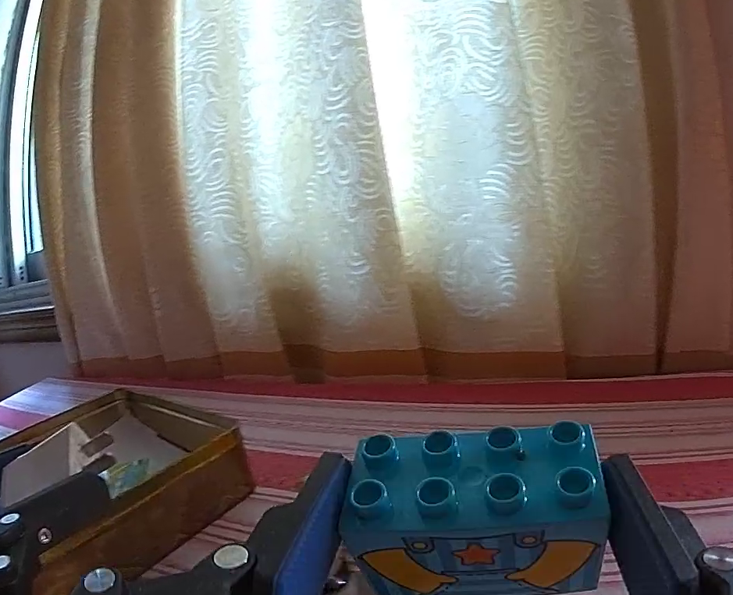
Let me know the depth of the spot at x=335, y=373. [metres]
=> The spot at x=335, y=373 sits about 0.552 m away.
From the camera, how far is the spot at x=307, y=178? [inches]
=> The camera is 20.0 in from the spot at x=307, y=178.
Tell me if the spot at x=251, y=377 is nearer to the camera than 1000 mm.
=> yep
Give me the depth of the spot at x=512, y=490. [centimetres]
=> 9.3 cm from the camera.
